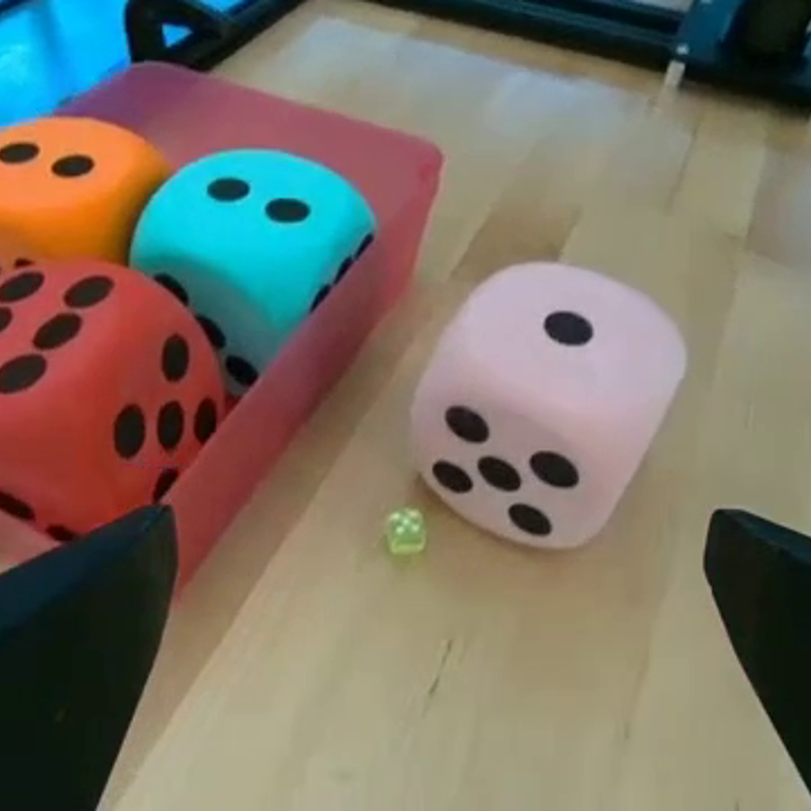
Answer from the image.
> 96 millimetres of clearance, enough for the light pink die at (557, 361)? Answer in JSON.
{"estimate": true}
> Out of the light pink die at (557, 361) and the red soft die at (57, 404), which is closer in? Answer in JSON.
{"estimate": "red soft die"}
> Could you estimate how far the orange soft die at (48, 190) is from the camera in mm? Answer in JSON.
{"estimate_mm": 278}
